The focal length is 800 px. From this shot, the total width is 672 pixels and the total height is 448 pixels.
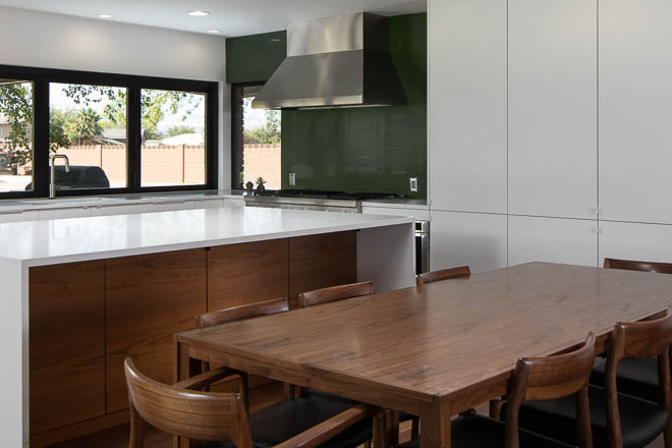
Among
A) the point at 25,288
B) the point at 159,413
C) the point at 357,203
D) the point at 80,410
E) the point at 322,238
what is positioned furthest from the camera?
the point at 357,203

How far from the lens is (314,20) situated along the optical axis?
661 centimetres

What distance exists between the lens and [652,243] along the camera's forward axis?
487 centimetres

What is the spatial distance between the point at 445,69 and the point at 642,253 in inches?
70.3

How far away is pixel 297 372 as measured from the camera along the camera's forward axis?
6.80ft

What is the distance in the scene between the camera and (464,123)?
5577 millimetres

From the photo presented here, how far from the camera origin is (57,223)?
405 cm

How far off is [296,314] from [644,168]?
2.96 meters

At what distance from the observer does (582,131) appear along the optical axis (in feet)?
16.6

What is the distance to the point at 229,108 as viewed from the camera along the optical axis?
775 centimetres

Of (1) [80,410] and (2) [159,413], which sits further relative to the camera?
(1) [80,410]

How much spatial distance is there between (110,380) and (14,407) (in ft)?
2.59

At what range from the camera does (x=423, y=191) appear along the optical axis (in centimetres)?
651

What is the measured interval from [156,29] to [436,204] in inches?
122

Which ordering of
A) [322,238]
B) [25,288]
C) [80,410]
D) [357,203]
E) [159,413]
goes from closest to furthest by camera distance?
[159,413] < [25,288] < [80,410] < [322,238] < [357,203]

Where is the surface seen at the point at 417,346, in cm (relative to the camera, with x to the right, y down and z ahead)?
(23, 34, 229)

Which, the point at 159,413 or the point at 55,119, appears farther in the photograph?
the point at 55,119

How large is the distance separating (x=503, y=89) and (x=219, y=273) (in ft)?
8.07

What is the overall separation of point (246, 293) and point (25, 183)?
119 inches

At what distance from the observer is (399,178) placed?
6641 millimetres

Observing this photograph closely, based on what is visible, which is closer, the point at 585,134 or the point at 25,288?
the point at 25,288

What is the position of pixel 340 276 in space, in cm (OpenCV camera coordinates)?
(2, 31, 484)

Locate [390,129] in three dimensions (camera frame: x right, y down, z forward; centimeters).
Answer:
(45, -79, 668)
